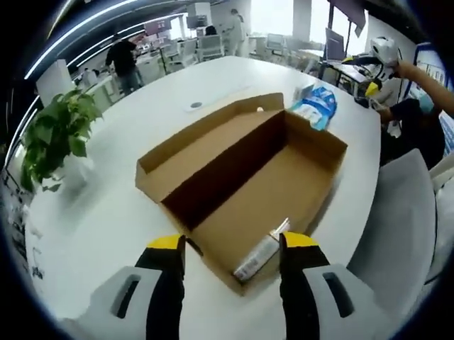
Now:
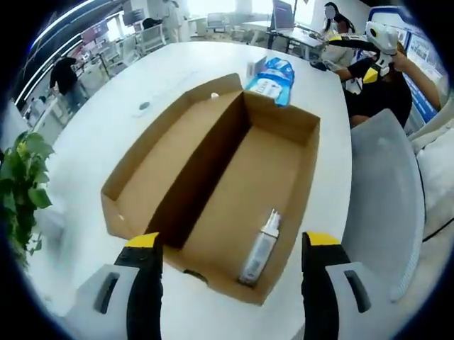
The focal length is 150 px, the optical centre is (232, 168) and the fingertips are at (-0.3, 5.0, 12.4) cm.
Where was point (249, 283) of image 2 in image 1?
[241, 279]
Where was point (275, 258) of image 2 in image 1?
[274, 263]
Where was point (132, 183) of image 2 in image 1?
[166, 164]
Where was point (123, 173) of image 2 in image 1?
[162, 153]
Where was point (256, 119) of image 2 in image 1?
[292, 138]
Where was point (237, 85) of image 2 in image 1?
[280, 104]
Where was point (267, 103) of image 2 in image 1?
[303, 124]
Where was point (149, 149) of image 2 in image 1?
[192, 140]
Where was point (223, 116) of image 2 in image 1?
[261, 126]
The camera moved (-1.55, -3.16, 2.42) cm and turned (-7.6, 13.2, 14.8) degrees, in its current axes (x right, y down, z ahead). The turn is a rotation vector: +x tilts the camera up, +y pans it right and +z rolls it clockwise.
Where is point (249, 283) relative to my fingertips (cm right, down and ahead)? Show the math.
In image 1: (241, 279)
Lens distortion: too large to triangulate
Estimated depth ≈ 16.0 cm
Right of the camera ≈ 2.3 cm
Down from the camera ≈ 15.8 cm
Offset = (right, down, depth) − fingertips = (2.3, 15.8, 16.0) − (-0.3, 5.0, 12.4) = (2.6, 10.8, 3.6) cm
Between the fingers? no
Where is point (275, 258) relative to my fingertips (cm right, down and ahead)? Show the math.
In image 1: (274, 263)
Lens distortion: too large to triangulate
Estimated depth ≈ 15.6 cm
Right of the camera ≈ 5.3 cm
Down from the camera ≈ 11.2 cm
Offset = (right, down, depth) − fingertips = (5.3, 11.2, 15.6) − (-0.3, 5.0, 12.4) = (5.6, 6.2, 3.2) cm
Between the fingers? no
